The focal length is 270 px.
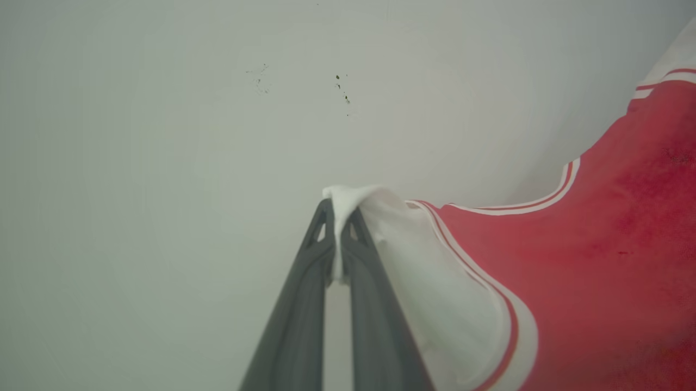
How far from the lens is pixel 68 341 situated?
1.046ft

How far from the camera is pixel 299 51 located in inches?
13.10

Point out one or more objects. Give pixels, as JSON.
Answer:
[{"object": "garment", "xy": [598, 261]}]

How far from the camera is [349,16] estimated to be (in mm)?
338
